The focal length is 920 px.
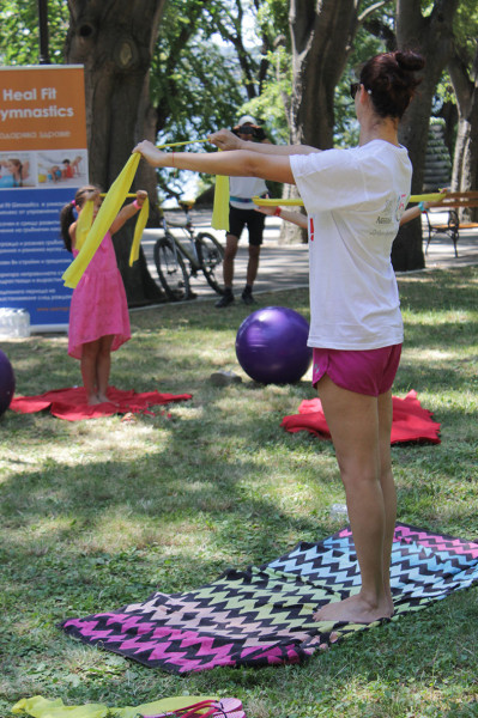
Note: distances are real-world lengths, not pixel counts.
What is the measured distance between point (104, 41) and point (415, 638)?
31.0ft

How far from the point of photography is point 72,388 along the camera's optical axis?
7750 millimetres

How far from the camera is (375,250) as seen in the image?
3.40 metres

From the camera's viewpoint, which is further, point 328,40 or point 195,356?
point 328,40

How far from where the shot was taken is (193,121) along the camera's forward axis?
38.7 metres

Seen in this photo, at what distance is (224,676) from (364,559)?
0.71 m

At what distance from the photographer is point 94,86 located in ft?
37.3

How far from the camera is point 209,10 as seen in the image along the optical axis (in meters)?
34.5

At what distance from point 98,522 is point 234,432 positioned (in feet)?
6.00

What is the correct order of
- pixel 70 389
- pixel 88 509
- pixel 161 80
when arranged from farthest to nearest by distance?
pixel 161 80
pixel 70 389
pixel 88 509

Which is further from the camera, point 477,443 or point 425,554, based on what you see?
point 477,443

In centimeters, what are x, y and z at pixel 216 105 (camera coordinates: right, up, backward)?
(-94, 1045, -3812)

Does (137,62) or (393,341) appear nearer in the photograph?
(393,341)

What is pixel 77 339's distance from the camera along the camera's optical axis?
23.1 feet

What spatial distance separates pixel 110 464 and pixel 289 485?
1.20 meters

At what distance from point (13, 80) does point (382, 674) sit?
9036 millimetres

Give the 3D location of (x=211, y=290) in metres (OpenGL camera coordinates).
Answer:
(-0.42, 1.05, -14.13)

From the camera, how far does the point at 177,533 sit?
15.3 feet

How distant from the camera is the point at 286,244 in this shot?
20938mm

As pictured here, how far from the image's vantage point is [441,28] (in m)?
15.4

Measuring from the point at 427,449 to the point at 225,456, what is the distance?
1.29 metres

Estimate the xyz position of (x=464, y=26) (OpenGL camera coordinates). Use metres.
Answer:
(5.73, 8.45, -23.50)

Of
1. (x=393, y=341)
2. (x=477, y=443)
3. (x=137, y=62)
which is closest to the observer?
(x=393, y=341)
